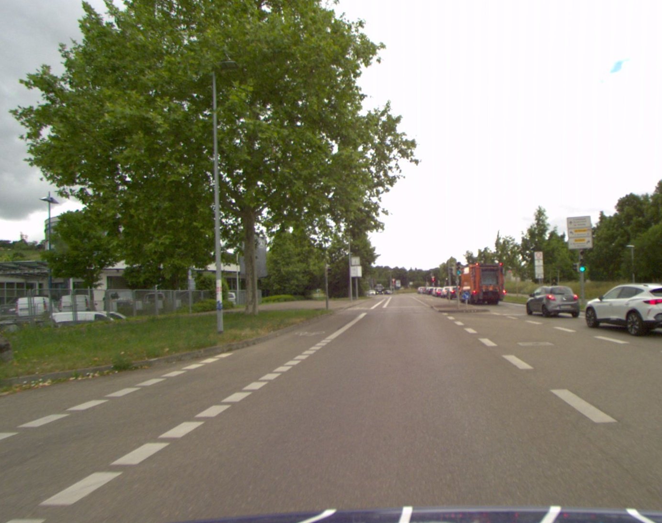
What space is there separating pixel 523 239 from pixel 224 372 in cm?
2940

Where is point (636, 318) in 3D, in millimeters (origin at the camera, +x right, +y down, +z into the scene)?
(8663, 1590, 10957)

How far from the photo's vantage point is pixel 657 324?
33.6 ft

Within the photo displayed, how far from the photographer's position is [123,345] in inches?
472

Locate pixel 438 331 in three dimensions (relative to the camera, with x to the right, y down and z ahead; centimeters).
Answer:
(401, 255, 1541)

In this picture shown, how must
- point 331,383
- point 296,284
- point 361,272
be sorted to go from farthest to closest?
point 296,284 → point 361,272 → point 331,383

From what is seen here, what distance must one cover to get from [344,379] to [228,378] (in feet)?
7.42

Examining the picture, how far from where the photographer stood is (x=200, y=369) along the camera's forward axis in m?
9.72

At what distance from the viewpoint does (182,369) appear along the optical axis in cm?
991

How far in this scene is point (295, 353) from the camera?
37.1ft

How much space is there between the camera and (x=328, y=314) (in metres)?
24.5

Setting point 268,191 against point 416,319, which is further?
point 416,319

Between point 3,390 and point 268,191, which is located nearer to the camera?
point 3,390

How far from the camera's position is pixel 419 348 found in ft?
37.4

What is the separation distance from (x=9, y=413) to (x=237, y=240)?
1778 centimetres

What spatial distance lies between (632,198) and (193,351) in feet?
133

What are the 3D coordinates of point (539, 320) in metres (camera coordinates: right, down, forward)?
(9.62, 2.70, 18.54)

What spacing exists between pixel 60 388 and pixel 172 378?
1736 mm

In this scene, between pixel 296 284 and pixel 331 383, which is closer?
pixel 331 383

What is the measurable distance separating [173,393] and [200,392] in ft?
1.53

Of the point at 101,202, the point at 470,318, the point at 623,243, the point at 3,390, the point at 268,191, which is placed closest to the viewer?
the point at 3,390

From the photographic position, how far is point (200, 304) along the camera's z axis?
108 feet

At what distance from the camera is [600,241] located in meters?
39.0
